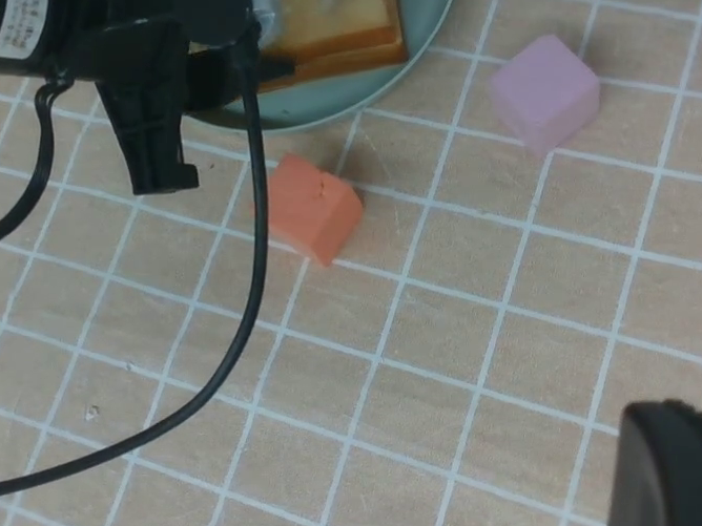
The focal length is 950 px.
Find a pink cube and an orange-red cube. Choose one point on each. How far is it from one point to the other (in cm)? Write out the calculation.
Pink cube: at (542, 86), depth ≈ 42.2 cm
Orange-red cube: at (314, 198), depth ≈ 43.3 cm
Gap across the image ≈ 11.2 cm
Depth gap = 43.3 - 42.2 = 1.1 cm
Total distance = √(gap across the image² + depth gap²) = √(11.2² + 1.1²) = 11.3 cm
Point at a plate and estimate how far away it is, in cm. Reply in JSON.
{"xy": [300, 107], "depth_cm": 48.6}
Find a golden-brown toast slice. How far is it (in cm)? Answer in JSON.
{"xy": [337, 15], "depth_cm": 44.4}
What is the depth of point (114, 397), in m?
0.464
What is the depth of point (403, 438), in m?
0.424
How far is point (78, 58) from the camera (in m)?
0.325
